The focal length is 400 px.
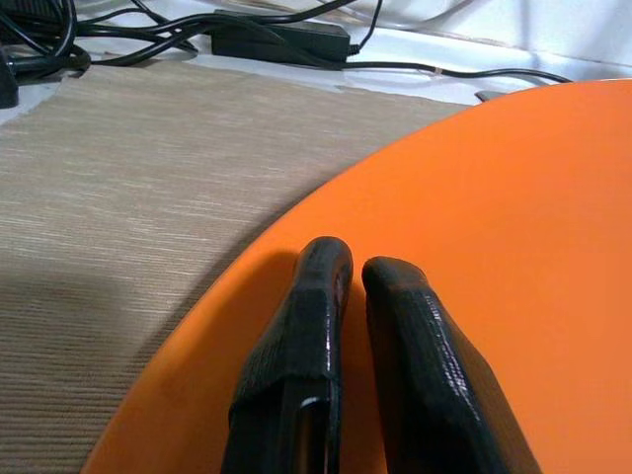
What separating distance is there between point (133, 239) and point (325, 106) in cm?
20.4

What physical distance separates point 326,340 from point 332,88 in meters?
0.32

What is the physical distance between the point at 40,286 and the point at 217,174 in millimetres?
98

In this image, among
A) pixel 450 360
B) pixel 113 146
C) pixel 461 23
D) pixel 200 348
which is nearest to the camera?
pixel 450 360

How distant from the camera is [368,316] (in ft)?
0.30

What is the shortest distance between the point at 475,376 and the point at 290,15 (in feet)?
1.35

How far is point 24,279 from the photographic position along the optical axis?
0.13 meters

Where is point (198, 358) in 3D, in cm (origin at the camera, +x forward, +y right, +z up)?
(9.5, -2.7, -2.9)

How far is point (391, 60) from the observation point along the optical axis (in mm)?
446

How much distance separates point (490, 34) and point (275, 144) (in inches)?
14.51

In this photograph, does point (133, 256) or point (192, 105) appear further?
point (192, 105)

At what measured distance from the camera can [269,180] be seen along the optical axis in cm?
20.6

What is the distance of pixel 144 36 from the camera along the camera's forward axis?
1.031ft

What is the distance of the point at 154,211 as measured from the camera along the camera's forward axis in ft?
0.56

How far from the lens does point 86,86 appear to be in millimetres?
275

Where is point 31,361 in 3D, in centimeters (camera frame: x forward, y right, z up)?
(10.7, -7.6, -3.3)

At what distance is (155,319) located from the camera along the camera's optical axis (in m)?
0.12

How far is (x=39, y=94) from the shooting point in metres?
0.26

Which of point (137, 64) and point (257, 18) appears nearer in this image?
point (137, 64)

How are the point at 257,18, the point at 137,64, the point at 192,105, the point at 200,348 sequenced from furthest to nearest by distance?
1. the point at 257,18
2. the point at 137,64
3. the point at 192,105
4. the point at 200,348

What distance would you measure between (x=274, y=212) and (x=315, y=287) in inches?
4.31

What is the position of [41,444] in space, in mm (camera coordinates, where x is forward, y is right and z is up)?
(91, -62, -47)

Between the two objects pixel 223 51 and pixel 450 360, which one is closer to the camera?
pixel 450 360
